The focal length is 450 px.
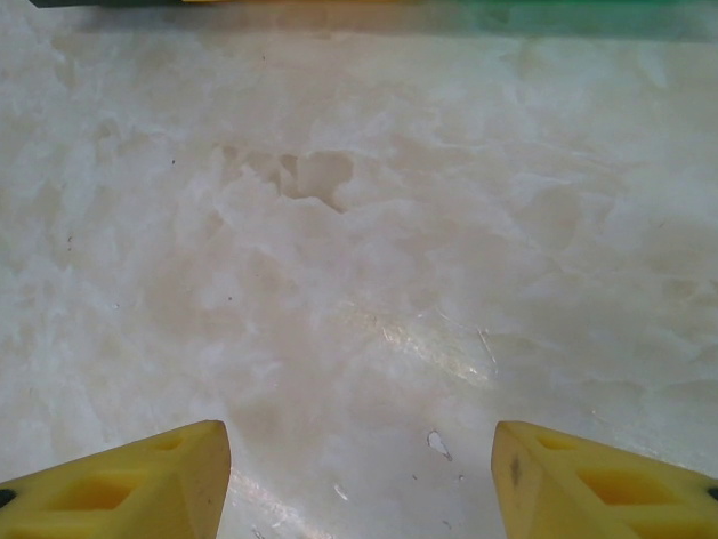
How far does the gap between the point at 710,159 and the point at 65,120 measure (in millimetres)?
341

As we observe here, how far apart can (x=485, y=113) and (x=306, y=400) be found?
0.474 feet

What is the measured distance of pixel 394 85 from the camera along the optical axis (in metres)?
0.210

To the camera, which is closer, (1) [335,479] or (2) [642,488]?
(2) [642,488]

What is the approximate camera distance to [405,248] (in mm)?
191

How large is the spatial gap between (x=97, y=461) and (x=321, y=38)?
0.719 feet

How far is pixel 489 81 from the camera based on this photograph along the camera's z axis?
19.5 centimetres

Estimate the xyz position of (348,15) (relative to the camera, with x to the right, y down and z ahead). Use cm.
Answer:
(-0.5, -12.9, 22.7)

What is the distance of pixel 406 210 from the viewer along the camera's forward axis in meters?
0.194

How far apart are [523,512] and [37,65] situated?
385 millimetres

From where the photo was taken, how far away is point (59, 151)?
0.280 metres

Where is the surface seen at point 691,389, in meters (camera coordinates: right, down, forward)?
(0.110, 0.040, 0.147)

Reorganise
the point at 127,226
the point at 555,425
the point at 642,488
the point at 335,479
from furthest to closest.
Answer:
the point at 127,226
the point at 335,479
the point at 555,425
the point at 642,488

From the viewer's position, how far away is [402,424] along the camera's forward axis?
17.6 centimetres

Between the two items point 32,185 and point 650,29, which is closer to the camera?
point 650,29

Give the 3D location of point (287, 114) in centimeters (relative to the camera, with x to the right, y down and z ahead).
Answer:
(-3.6, -7.8, 22.7)

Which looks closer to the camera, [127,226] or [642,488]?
[642,488]

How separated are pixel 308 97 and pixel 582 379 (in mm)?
176

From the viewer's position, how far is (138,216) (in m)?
0.245

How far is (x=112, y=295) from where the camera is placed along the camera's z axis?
0.240 metres

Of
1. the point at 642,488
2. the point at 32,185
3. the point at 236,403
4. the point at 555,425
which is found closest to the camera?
the point at 642,488

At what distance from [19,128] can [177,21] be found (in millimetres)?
133

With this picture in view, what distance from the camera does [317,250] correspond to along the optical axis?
20.4cm
